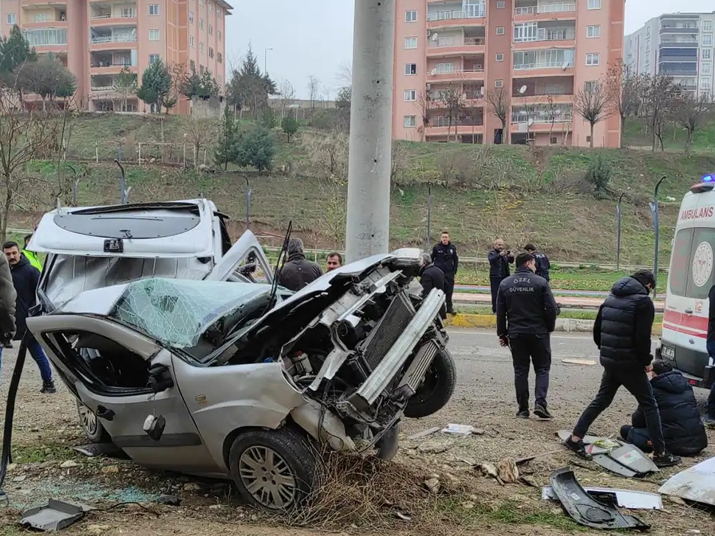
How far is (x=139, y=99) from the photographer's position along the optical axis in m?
59.1

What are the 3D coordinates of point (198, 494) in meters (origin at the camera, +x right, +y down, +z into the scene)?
(-1.11, 1.58, 4.98)

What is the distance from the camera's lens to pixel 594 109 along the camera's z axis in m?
52.7

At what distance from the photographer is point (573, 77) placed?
59969 mm

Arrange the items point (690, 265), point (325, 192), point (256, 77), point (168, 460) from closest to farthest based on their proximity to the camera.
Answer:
1. point (168, 460)
2. point (690, 265)
3. point (325, 192)
4. point (256, 77)

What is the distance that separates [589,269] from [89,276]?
79.2ft

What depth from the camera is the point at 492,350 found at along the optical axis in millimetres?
11381

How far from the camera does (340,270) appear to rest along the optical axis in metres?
4.71

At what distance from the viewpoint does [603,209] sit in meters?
37.0

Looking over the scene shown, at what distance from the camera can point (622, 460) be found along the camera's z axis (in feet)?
19.9

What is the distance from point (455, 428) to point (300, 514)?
2837 mm

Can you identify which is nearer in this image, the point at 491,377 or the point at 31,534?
the point at 31,534

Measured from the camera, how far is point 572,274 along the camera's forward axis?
86.6 ft

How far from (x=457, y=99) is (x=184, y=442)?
55.7m

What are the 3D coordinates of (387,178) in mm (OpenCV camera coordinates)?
(307, -914, 7362)

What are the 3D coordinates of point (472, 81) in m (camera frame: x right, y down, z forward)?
(9.80, -15.95, 61.69)

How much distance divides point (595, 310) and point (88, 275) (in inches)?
485

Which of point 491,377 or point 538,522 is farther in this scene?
point 491,377

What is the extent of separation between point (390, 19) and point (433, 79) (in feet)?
187

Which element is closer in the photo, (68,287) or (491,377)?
(68,287)

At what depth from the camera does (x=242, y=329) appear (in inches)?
189

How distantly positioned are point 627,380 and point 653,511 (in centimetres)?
157

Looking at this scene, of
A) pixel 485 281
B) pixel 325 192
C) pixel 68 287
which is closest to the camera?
pixel 68 287
